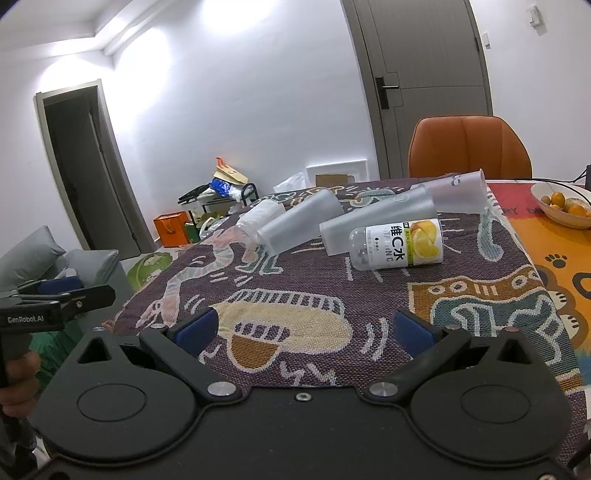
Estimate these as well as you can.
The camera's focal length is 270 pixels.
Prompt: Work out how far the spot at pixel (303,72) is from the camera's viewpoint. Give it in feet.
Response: 5.4

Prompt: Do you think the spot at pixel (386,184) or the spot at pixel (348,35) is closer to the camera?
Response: spot at pixel (386,184)

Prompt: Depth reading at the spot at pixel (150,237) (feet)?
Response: 9.0

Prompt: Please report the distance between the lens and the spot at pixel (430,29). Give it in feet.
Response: 4.0

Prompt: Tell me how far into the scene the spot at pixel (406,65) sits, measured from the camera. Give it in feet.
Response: 4.7

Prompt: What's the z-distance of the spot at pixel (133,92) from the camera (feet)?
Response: 6.8

